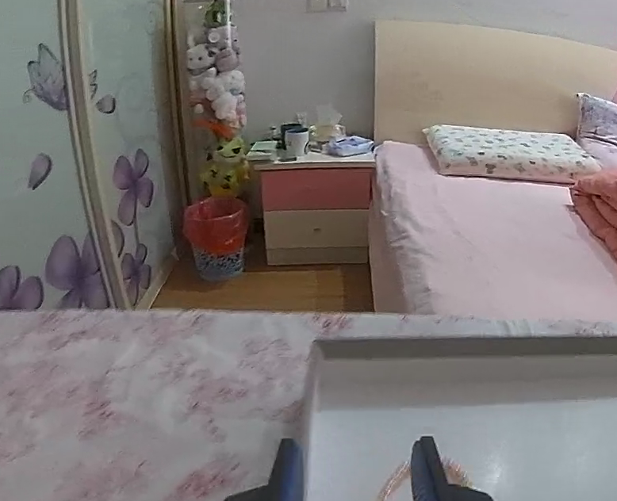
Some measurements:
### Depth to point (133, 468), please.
It's about 23.2 cm away.

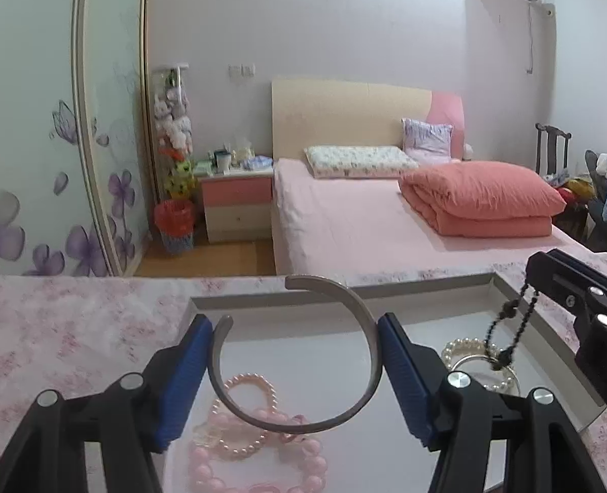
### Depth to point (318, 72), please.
It's about 188.0 cm away.

